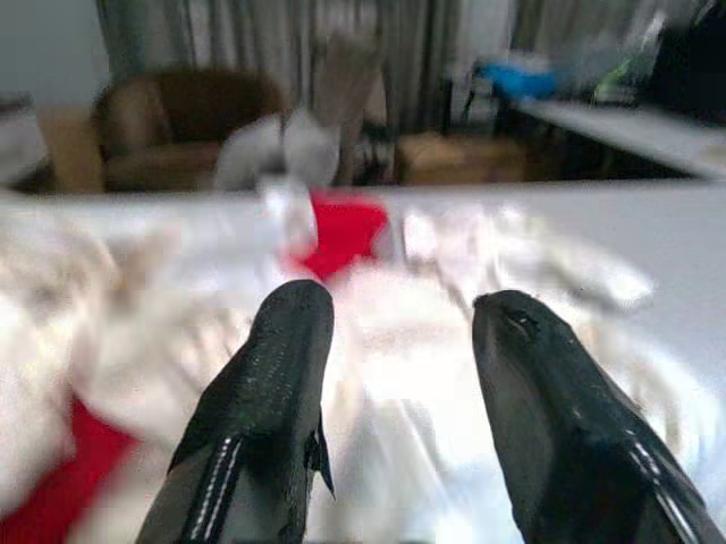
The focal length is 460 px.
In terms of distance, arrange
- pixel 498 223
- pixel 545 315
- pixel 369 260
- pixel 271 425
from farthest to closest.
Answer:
pixel 498 223 → pixel 369 260 → pixel 545 315 → pixel 271 425

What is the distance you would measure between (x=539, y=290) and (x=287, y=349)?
381 mm

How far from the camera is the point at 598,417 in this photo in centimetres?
6.0

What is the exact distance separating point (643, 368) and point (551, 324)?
32.1 centimetres

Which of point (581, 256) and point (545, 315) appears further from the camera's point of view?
point (581, 256)

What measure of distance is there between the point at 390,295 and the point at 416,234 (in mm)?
194

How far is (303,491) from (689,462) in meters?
0.292

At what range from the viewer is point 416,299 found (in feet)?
1.110

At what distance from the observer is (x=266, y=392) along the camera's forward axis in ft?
0.209

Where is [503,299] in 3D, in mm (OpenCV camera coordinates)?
(27, 5, 89)

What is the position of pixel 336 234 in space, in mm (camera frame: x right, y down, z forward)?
(-26, -35, 416)

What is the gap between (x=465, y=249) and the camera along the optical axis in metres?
0.456

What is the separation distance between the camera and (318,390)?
0.075 metres

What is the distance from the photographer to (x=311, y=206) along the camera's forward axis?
43.8 cm

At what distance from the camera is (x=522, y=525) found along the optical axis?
2.98 inches

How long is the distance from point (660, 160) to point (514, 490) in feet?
3.325

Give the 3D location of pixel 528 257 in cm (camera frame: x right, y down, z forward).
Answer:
(15.8, -1.4, 44.6)

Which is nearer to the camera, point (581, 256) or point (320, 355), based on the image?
point (320, 355)

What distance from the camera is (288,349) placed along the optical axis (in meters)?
0.071

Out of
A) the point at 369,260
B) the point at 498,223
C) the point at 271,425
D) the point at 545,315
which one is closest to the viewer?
the point at 271,425

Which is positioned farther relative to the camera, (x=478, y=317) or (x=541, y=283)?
(x=541, y=283)

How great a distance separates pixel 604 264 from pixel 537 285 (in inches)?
3.99

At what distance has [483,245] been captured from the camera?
46.0 cm
